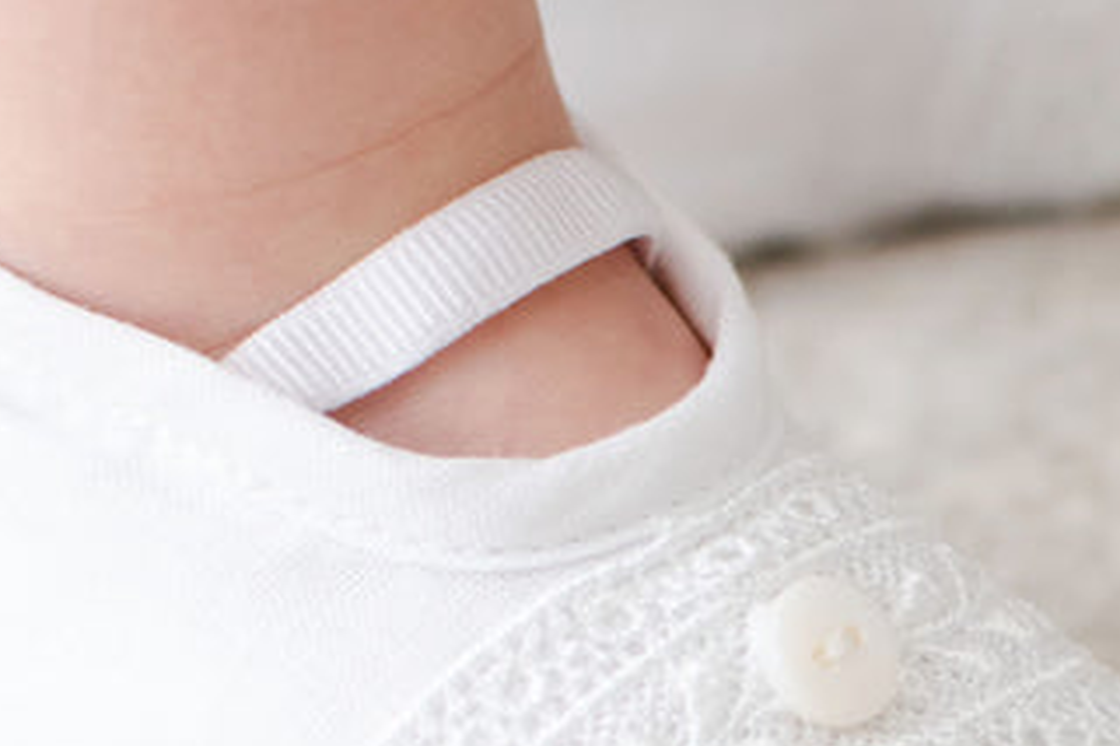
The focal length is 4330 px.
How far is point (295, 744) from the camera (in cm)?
28.1
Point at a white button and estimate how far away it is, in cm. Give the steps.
Pixel: (827, 653)
Edge pixels: (761, 604), (887, 705)
Apparent size = √((887 - 761)² + (705 - 604)²) = 161 px
Real size ≈ 1.0 cm
Distance = focal length × real size / apparent size = 4330 × 1.0 / 161 = 26.9 cm
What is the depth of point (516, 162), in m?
0.302
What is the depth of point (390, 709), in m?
0.280
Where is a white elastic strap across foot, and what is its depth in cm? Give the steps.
Pixel: (446, 278)
Edge pixels: (257, 380), (631, 180)
Apparent size = √((631 - 257)² + (380 - 180)²) = 424 px
Real size ≈ 2.9 cm
Distance = focal length × real size / apparent size = 4330 × 2.9 / 424 = 29.6 cm
